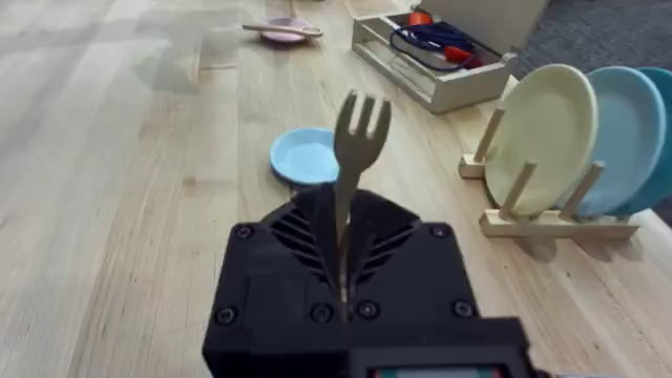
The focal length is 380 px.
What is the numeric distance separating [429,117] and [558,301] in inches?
9.04

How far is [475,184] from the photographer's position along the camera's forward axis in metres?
0.352

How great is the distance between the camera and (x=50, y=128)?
36.3 centimetres

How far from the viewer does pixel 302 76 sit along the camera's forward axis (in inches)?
18.62

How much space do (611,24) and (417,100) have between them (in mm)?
3626

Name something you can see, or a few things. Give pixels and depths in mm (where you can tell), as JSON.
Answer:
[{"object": "pink plate", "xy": [282, 37], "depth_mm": 524}, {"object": "wooden fork", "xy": [355, 158]}]

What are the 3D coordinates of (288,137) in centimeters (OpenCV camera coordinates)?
(-5.0, -4.4, 36.4)

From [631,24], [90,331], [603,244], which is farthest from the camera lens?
[631,24]

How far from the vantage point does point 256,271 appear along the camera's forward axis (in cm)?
12.6

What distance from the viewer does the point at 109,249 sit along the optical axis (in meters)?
0.271

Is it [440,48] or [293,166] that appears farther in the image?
[440,48]

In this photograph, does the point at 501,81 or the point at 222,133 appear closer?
the point at 222,133

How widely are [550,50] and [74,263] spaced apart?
3.053 metres

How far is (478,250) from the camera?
11.66 inches

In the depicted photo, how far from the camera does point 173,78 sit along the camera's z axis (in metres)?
0.445

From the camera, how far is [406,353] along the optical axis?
9.5 centimetres

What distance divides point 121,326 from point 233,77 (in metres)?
0.310

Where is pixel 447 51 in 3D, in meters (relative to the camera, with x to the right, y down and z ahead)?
(0.120, -0.148, 0.431)
